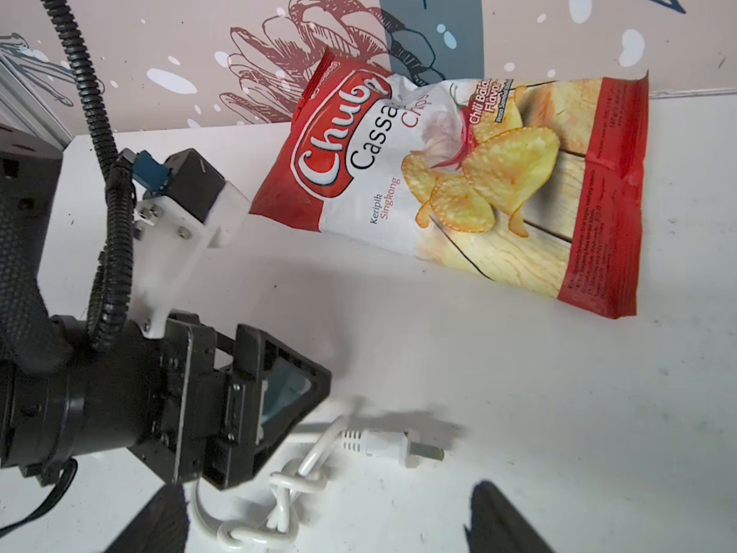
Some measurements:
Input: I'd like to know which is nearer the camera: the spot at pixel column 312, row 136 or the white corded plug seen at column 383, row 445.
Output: white corded plug seen at column 383, row 445
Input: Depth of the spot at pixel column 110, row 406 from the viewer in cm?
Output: 16.9
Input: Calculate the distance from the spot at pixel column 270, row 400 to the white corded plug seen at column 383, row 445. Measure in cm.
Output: 6.7
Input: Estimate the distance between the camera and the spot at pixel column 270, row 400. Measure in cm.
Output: 21.4
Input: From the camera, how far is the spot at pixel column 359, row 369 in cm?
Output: 29.0
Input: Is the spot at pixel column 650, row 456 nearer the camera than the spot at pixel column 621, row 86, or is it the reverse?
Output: spot at pixel column 650, row 456
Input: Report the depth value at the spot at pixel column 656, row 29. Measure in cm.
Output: 34.5
